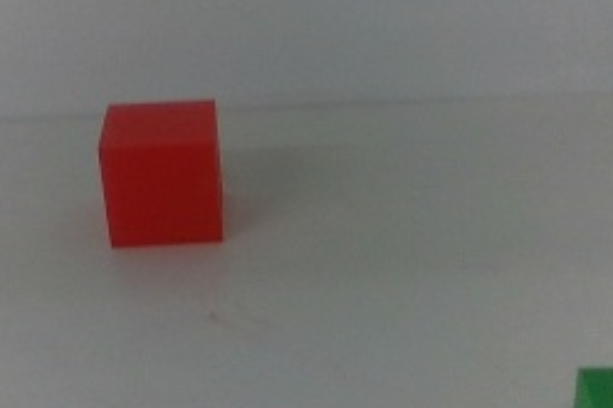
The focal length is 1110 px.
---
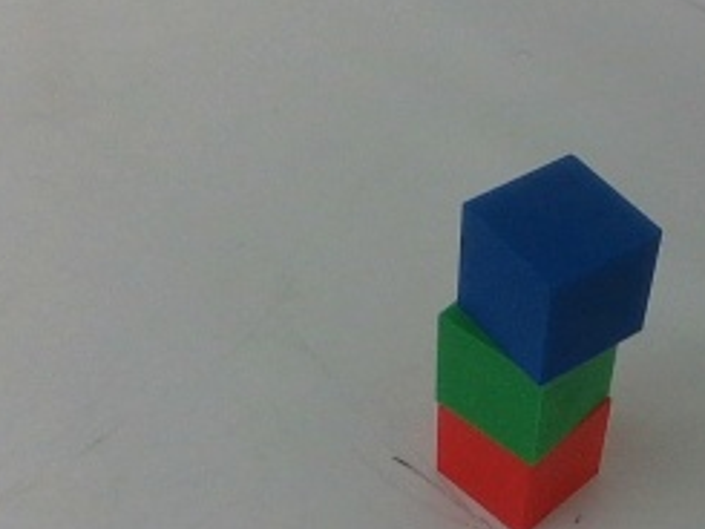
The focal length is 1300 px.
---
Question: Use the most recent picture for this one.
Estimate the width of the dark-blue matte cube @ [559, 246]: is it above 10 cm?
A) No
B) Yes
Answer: A

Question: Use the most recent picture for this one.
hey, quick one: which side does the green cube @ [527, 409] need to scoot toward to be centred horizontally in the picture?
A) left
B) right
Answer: A

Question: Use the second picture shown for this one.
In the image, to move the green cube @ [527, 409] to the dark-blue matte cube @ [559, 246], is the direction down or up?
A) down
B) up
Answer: B

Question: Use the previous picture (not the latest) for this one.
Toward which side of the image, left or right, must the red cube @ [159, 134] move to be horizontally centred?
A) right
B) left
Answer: A

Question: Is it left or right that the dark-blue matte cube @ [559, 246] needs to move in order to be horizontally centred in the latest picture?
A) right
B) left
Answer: B

